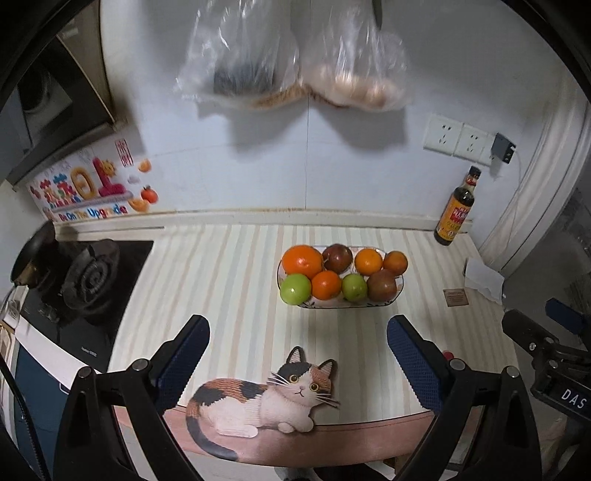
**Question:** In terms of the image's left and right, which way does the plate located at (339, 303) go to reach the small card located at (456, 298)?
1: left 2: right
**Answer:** 2

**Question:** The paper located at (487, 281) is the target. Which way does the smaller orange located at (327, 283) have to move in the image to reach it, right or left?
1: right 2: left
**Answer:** 1

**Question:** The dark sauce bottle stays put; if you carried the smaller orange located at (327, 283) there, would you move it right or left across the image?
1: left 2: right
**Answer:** 2

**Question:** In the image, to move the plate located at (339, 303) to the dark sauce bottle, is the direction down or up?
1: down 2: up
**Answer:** 2

